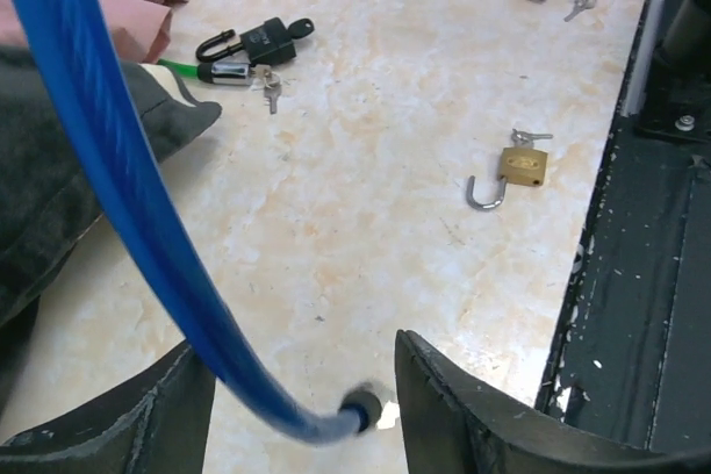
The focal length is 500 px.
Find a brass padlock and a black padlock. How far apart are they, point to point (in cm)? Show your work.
Brass padlock: pixel (521, 162), depth: about 42.5 cm
Black padlock: pixel (265, 41), depth: about 52.6 cm
Gap across the image: about 27.1 cm
Depth gap = 52.6 - 42.5 = 10.1 cm
Straight-line distance = sqrt(gap across the image^2 + depth gap^2) = sqrt(27.1^2 + 10.1^2) = 28.9 cm
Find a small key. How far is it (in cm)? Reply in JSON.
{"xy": [271, 81], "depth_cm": 52.9}
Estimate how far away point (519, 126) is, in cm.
45.8
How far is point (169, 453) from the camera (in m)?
0.098
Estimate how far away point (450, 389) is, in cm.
9.8
